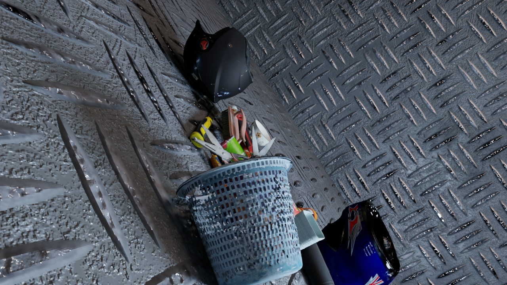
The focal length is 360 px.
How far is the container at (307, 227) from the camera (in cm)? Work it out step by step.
Endpoints: (297, 213), (313, 244)
Physical span ≈ 9.9 cm
Span in the image = √((313 - 297)² + (244 - 213)²) = 35 px
Distance = focal length × physical span / span in the image = 360 × 9.9 / 35 = 101.8 cm
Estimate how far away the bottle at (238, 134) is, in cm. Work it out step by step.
Endpoints: (239, 109), (250, 156)
Physical span ≈ 16.3 cm
Span in the image = √((250 - 239)² + (156 - 109)²) = 48 px
Distance = focal length × physical span / span in the image = 360 × 16.3 / 48 = 122.2 cm
